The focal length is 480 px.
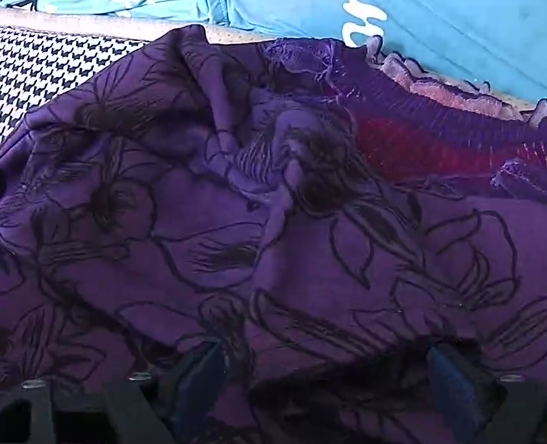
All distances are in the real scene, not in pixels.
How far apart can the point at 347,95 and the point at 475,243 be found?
0.479 ft

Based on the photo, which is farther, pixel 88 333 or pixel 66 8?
pixel 66 8

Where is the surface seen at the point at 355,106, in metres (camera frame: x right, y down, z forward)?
(0.051, -0.074, 0.300)

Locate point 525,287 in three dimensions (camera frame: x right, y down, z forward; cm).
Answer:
(11.4, 2.9, 19.7)

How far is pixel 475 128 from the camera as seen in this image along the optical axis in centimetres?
27.8

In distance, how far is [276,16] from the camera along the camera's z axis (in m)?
0.407

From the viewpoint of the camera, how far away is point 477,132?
27.6cm

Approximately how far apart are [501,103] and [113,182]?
0.240m

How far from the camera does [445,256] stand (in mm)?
209

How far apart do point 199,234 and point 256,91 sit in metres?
0.106

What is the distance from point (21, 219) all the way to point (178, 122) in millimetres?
109

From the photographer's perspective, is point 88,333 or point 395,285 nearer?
point 395,285

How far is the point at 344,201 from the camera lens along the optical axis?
208 mm

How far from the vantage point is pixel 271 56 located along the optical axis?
35.5cm

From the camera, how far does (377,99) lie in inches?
12.15

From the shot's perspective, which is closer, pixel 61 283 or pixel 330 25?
pixel 61 283

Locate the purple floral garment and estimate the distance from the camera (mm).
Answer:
[319,244], 193 mm

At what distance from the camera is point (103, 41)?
1.575ft
